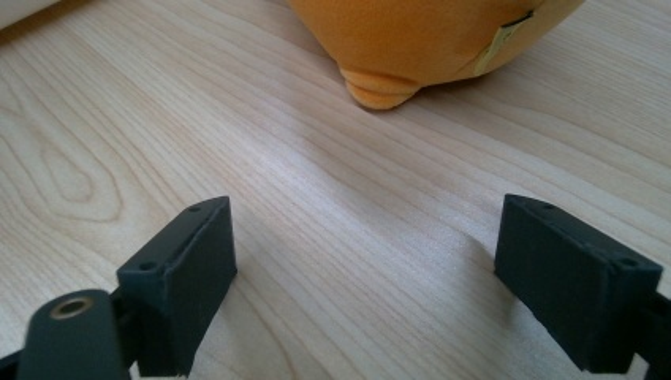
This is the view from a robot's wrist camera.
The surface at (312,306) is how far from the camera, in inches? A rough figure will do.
Close to 4in.
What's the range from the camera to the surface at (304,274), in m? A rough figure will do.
0.11m.
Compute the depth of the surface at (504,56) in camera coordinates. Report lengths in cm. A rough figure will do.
It's 11cm away.
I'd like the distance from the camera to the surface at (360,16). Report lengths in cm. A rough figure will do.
That's 10cm.
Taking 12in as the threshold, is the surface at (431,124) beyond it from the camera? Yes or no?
No
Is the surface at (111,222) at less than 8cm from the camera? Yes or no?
No
